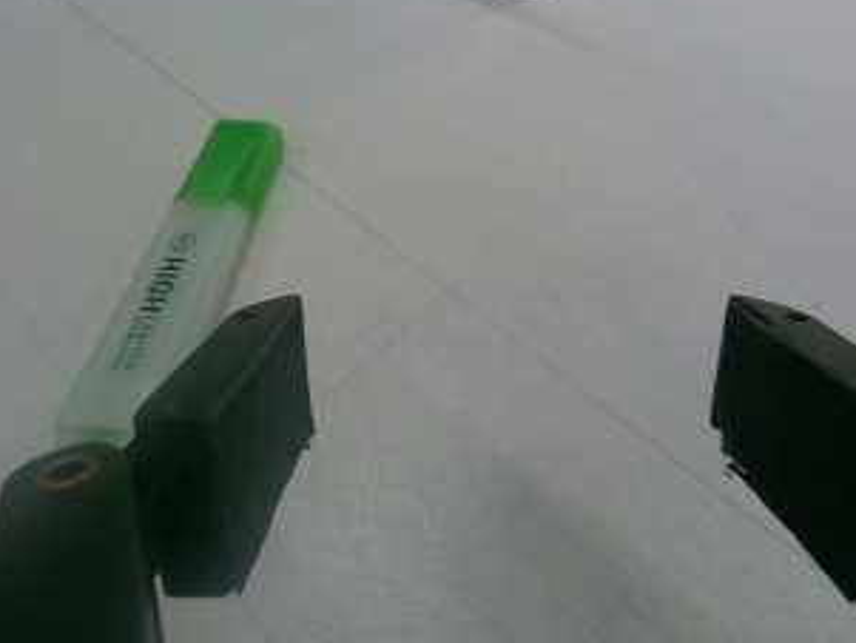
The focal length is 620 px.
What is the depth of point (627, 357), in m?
0.172
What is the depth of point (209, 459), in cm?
6.7
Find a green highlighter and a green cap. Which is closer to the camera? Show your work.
Green highlighter: pixel (172, 305), depth ≈ 16.2 cm
Green cap: pixel (237, 160), depth ≈ 19.5 cm
Depths: 16.2 < 19.5
Answer: green highlighter
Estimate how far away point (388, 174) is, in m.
0.213
